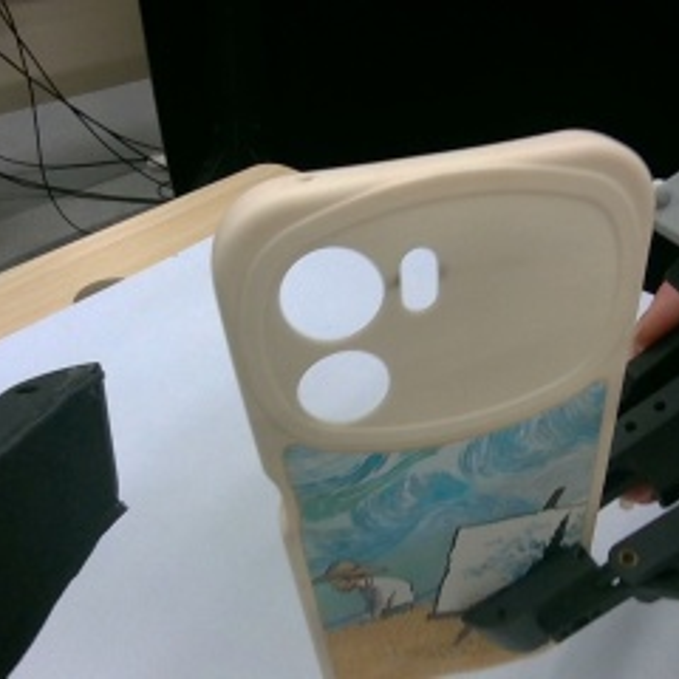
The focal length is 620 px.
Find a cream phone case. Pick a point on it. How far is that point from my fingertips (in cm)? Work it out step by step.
Where the fingertips would meet: pixel (412, 380), depth ≈ 11.4 cm
Cream phone case: pixel (488, 403), depth ≈ 12.6 cm
Ahead = object depth − fingertip depth = 12.6 − 11.4 = 1.2 cm
Right of the fingertips ≈ 1.7 cm
Down from the fingertips ≈ 0.6 cm
Total distance = √(ahead² + right² + down²) = √(1.2² + 1.7² + 0.6²) = 2.2 cm
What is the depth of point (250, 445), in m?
0.321
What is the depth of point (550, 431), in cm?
13.4
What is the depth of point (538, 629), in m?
0.167
